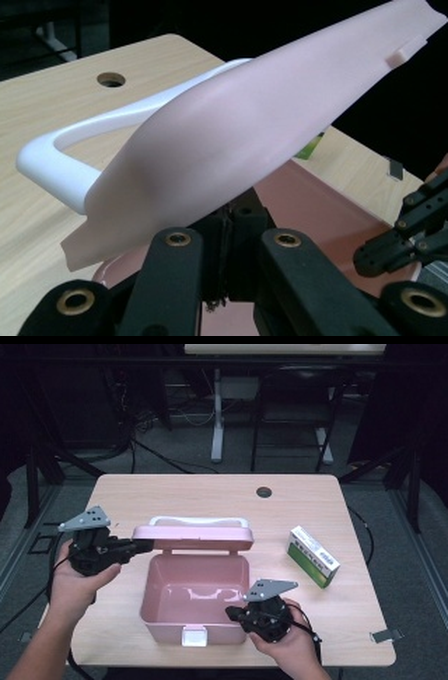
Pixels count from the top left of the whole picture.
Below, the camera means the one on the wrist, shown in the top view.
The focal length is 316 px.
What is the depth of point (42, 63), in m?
1.651
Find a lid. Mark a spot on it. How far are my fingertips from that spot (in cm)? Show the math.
Where the fingertips would meet: at (216, 192), depth ≈ 11.2 cm
Lid: at (258, 124), depth ≈ 7.8 cm
Forward = object depth − fingertip depth = 7.8 − 11.2 = -3.4 cm
Right of the fingertips ≈ 0.7 cm
Down from the fingertips ≈ -1.9 cm
Total distance = √(forward² + right² + down²) = √((-3.4)² + 0.7² + (-1.9)²) = 4.0 cm
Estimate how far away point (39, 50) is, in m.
1.725
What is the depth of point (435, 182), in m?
0.243
